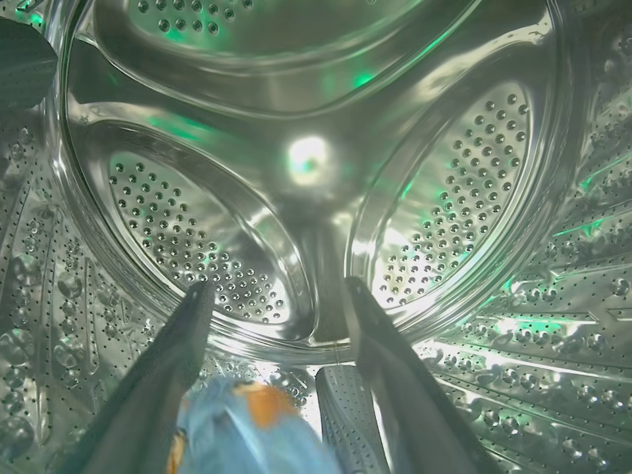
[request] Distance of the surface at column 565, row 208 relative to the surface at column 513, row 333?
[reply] 129 millimetres
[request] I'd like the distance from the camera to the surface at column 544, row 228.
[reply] 331 millimetres
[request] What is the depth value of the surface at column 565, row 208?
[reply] 313 millimetres
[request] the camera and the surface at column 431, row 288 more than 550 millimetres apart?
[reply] No
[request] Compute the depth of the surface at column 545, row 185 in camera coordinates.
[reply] 323 millimetres
